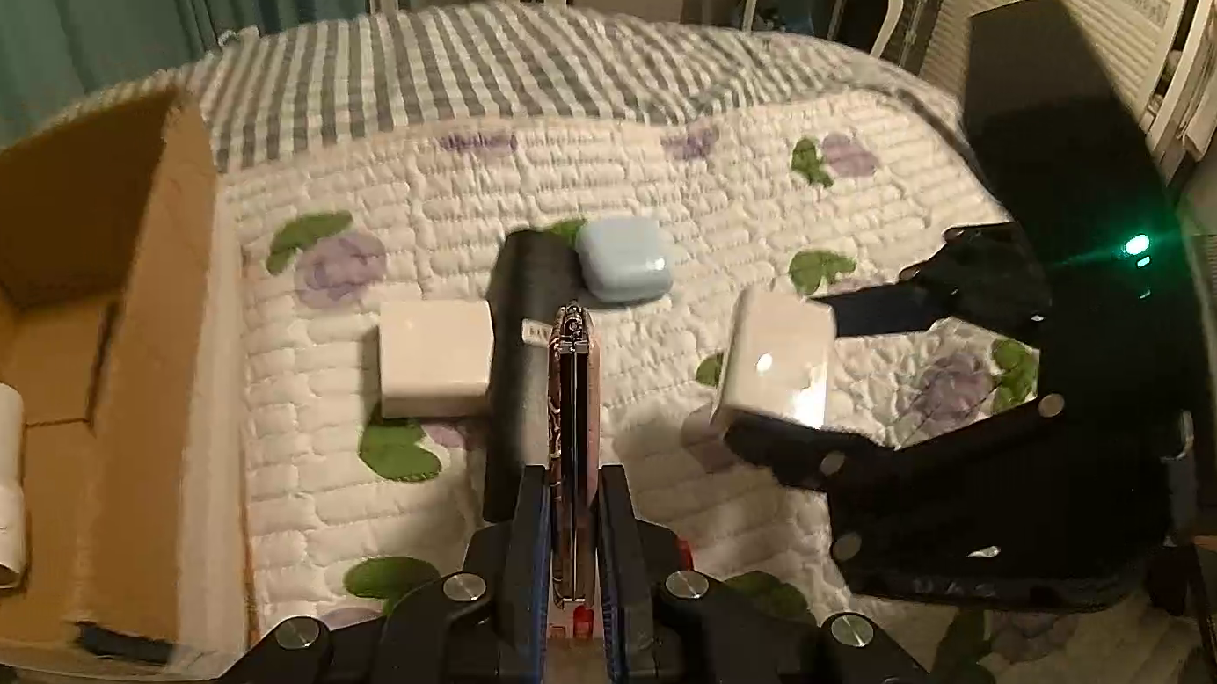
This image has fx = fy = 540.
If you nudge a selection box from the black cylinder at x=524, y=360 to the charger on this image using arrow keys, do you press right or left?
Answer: right
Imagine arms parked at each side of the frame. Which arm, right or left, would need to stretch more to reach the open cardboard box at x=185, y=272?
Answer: right
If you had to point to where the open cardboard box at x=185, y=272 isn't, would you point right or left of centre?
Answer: right
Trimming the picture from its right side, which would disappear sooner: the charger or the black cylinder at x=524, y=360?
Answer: the charger
